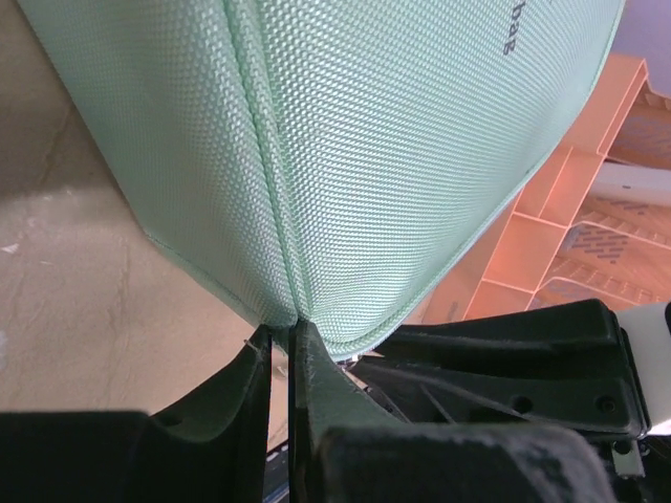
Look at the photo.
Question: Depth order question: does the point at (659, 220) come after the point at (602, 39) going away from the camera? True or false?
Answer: True.

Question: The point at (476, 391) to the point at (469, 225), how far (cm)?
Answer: 7.5

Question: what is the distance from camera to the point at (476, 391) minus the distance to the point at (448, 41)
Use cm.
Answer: 7.3

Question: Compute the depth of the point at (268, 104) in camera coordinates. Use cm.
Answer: 9.8

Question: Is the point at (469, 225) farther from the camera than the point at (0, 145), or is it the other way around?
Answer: point at (469, 225)

